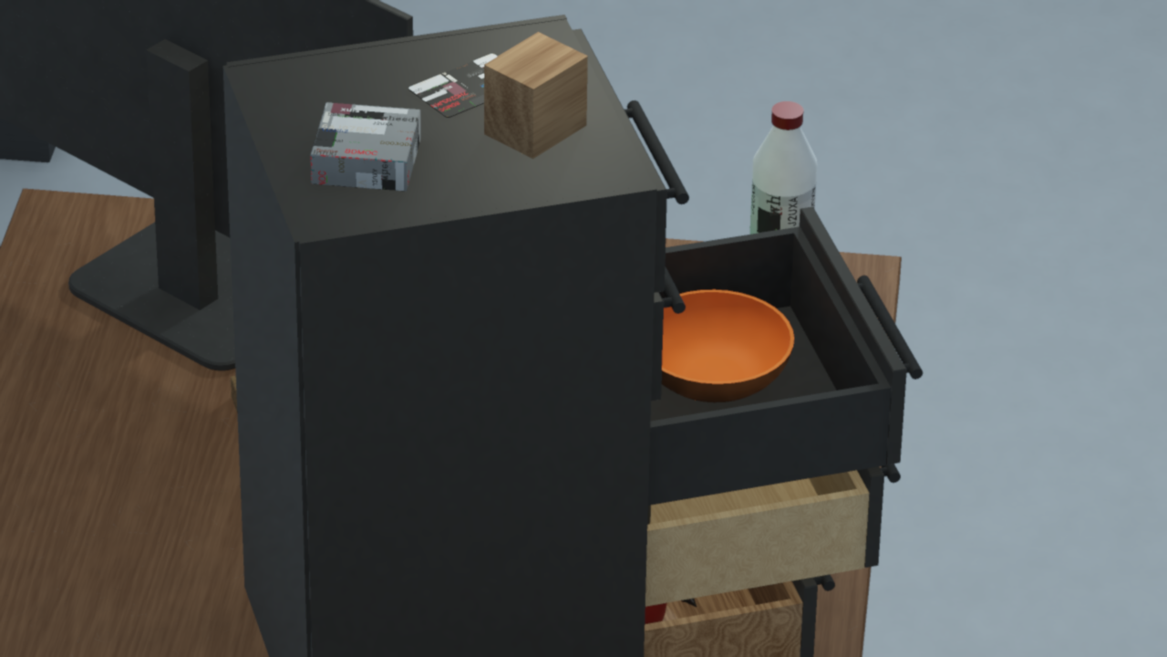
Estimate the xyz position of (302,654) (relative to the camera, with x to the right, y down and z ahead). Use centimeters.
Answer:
(-23.1, 26.8, 363.3)

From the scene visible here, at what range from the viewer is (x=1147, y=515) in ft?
17.667

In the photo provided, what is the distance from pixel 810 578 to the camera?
3.739 metres

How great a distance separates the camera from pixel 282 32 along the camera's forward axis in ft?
13.016

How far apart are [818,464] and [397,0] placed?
2757mm

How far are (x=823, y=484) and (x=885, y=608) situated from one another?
4.818ft

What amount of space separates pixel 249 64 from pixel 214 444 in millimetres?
584

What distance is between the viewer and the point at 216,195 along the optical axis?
414.5cm

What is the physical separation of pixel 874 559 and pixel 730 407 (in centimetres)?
17.7

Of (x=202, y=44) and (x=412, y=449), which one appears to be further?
(x=202, y=44)

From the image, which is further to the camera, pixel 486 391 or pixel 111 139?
pixel 111 139

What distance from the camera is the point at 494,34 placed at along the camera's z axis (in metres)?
3.606

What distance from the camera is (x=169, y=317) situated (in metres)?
4.191

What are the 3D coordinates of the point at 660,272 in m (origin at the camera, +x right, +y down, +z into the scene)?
(0.061, -0.044, 3.489)

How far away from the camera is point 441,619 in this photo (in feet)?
11.885

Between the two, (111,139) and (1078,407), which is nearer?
(111,139)

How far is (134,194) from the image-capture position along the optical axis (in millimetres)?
5909
